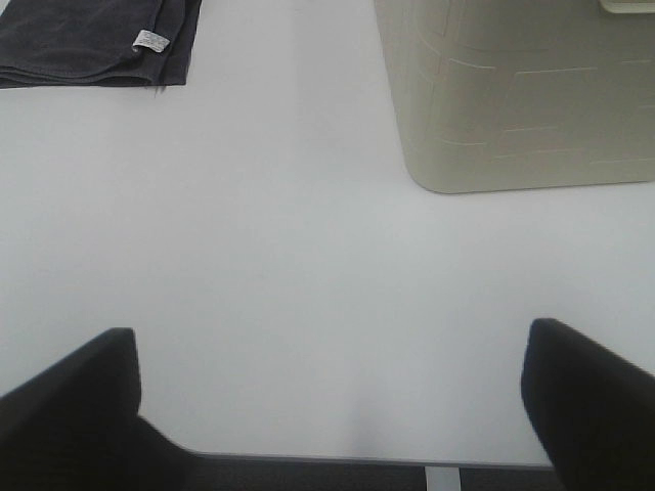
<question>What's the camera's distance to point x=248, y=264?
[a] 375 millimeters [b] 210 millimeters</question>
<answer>a</answer>
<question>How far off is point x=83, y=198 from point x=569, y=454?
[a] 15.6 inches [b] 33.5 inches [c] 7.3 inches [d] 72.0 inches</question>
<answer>a</answer>
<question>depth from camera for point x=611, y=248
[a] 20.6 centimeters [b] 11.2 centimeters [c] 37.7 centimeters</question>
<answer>c</answer>
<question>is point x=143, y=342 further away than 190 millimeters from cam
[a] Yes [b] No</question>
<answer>a</answer>
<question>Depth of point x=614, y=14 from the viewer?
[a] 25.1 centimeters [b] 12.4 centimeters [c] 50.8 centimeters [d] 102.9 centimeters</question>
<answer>a</answer>
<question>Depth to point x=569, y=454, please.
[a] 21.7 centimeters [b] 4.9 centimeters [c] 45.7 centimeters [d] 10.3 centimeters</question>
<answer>d</answer>
